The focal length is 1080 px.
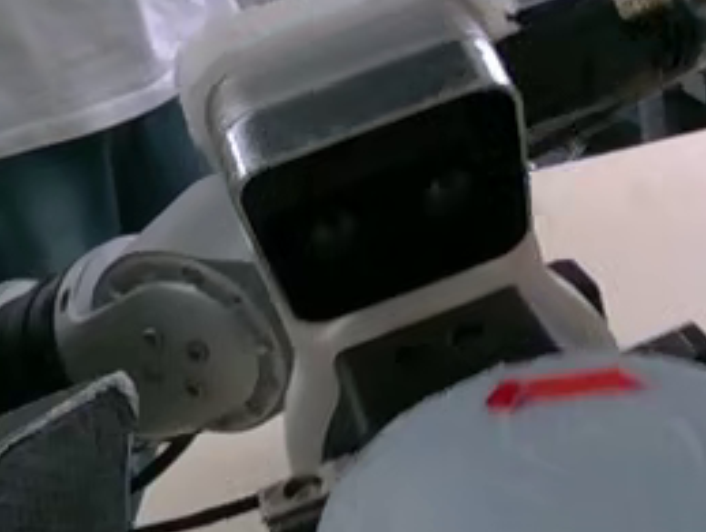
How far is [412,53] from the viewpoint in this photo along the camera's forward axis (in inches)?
5.70

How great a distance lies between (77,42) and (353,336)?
85.8 cm

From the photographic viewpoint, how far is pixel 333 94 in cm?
14.8

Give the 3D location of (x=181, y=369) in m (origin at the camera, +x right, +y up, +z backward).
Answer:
(-0.046, -0.029, -0.296)

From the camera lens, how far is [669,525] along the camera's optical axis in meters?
0.085

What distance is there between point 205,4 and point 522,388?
97.6 cm

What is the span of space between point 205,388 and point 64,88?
73.1 cm

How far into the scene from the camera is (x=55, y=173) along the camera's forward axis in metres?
0.981

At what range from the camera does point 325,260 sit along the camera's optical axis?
0.157m

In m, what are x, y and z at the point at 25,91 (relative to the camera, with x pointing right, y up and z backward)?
(-0.287, 0.153, -0.962)

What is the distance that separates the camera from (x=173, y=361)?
0.295 meters

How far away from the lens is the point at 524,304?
168 mm

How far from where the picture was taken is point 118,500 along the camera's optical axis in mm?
98

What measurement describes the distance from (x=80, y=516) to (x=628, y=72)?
134mm

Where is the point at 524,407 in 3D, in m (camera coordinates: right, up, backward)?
(0.016, -0.013, -0.100)

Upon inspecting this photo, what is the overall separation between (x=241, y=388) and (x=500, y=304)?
139 mm

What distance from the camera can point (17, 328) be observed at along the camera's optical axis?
12.42 inches
